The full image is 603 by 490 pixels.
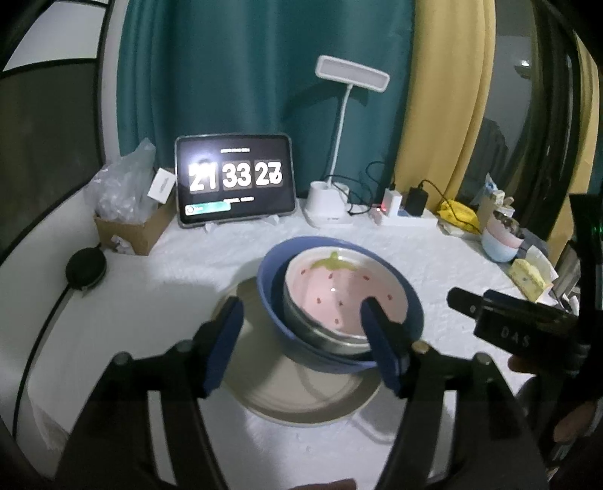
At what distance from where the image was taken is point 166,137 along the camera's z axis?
0.462m

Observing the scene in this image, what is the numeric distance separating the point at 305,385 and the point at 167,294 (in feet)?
0.721

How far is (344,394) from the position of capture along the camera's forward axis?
0.639ft

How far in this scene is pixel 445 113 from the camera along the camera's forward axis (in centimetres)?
40.6

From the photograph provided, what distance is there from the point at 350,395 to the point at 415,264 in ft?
1.009

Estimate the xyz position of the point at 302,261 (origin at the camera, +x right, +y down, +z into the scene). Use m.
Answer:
(0.003, 0.017, 0.232)

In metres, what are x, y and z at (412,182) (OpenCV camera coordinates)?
(0.295, -0.162, 0.541)

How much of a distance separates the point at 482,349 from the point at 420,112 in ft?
1.642

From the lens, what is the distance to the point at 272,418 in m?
0.144

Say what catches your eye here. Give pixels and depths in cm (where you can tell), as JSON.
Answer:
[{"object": "cardboard box", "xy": [132, 230], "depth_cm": 30.3}, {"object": "beige plate", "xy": [301, 399], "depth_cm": 18.8}, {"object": "black puck", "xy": [86, 267]}, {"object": "tablet clock", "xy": [235, 179], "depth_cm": 43.6}, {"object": "metal bowl", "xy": [301, 320], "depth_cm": 17.4}, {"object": "blue bowl", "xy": [269, 294]}]

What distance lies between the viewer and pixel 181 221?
39.8 cm

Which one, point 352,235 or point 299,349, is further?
point 352,235

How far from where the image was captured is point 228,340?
9.1cm

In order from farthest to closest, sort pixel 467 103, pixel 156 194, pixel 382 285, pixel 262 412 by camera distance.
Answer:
pixel 467 103
pixel 156 194
pixel 382 285
pixel 262 412

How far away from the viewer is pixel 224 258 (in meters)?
0.365

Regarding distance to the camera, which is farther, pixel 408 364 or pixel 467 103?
pixel 467 103

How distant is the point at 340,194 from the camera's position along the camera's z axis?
0.500 m

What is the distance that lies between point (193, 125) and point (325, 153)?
311 millimetres
